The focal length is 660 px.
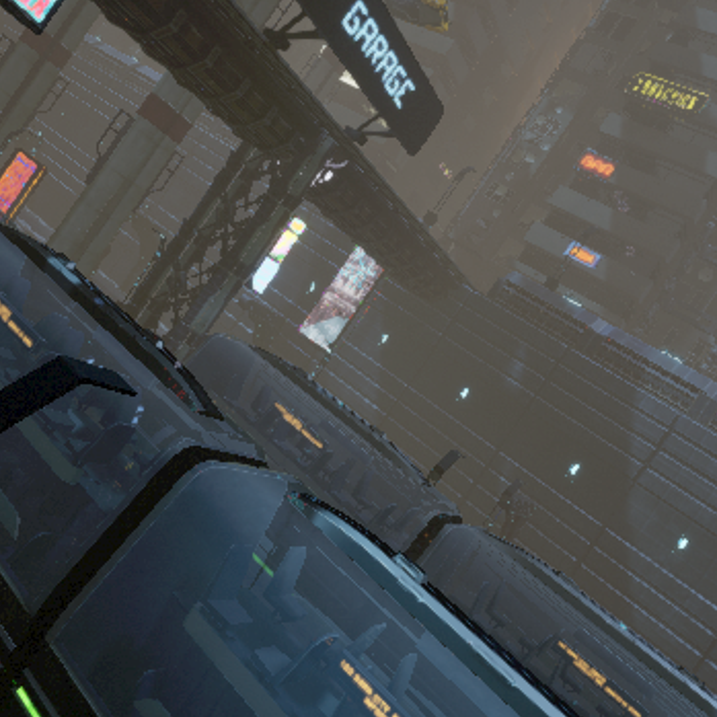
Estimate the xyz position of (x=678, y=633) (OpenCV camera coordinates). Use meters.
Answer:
(13.08, 11.20, 25.04)

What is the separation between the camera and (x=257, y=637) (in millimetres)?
8673

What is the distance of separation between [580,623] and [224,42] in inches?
1000

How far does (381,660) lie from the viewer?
42.5 feet

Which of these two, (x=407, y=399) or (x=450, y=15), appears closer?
(x=407, y=399)

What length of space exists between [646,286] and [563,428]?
14672 millimetres

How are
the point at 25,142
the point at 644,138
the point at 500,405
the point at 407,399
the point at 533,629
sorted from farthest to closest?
the point at 25,142
the point at 644,138
the point at 407,399
the point at 500,405
the point at 533,629

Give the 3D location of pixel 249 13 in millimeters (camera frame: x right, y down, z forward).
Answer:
(-4547, -15137, 30063)

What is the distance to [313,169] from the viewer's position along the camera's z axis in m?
24.0

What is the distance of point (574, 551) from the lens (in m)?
27.8

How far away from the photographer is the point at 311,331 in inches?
1492

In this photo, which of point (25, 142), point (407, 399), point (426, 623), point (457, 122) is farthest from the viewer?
point (457, 122)

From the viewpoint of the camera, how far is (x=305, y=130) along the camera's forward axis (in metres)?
22.3

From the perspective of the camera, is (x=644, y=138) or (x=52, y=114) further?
(x=52, y=114)

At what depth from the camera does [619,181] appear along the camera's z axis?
4160cm

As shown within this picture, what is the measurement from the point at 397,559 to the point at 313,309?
3064cm

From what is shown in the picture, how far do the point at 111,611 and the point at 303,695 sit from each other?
257cm

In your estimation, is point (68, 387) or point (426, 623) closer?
point (68, 387)

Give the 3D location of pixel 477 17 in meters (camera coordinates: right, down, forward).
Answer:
(10.20, -28.24, 54.33)

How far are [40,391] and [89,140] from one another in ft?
175

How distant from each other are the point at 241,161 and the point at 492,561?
19835 mm

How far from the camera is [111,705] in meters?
8.78

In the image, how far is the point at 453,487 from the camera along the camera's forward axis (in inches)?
1241
